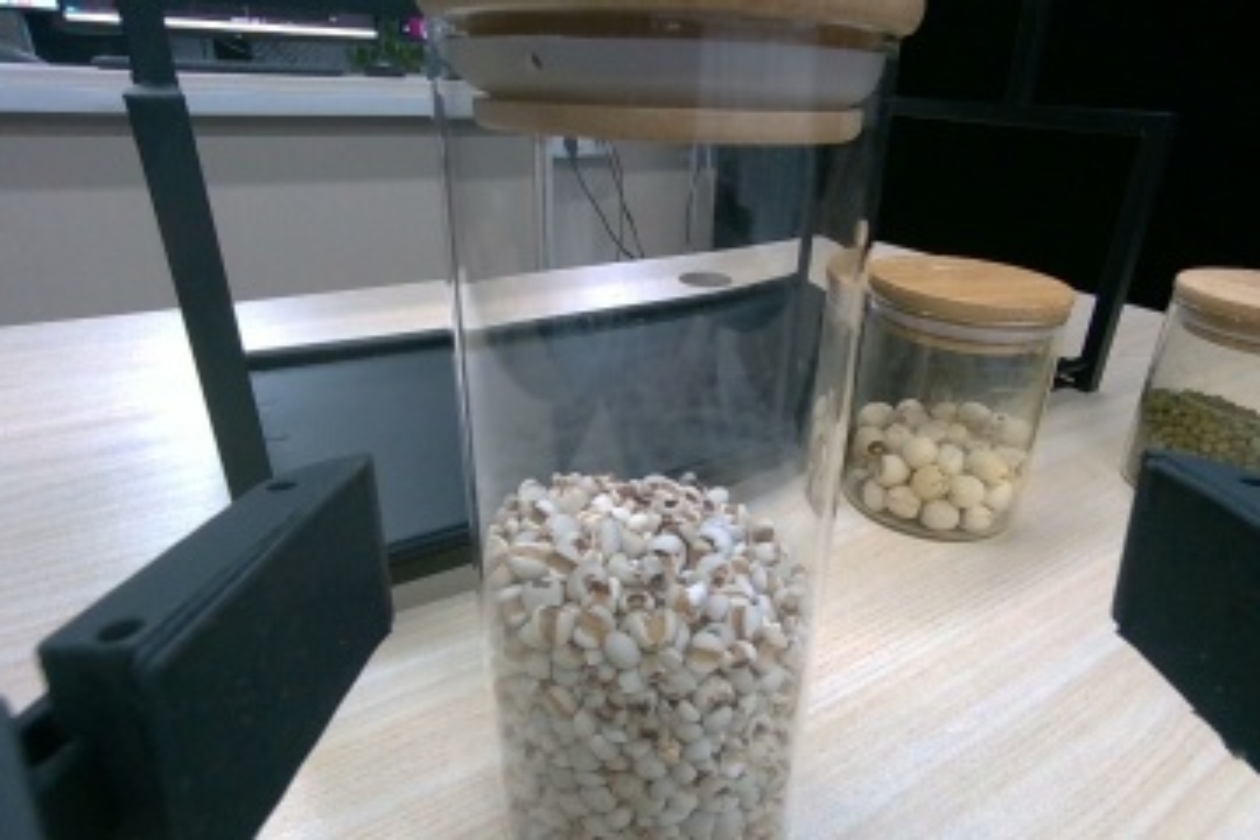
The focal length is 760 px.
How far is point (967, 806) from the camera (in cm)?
19.6
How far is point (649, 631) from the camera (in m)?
0.125
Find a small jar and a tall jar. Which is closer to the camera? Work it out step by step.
Small jar: at (964, 316), depth: about 28.7 cm
Tall jar: at (659, 127), depth: about 9.9 cm
Compare the depths: 9.9 < 28.7
Closer to the camera: tall jar
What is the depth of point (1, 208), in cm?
134.2
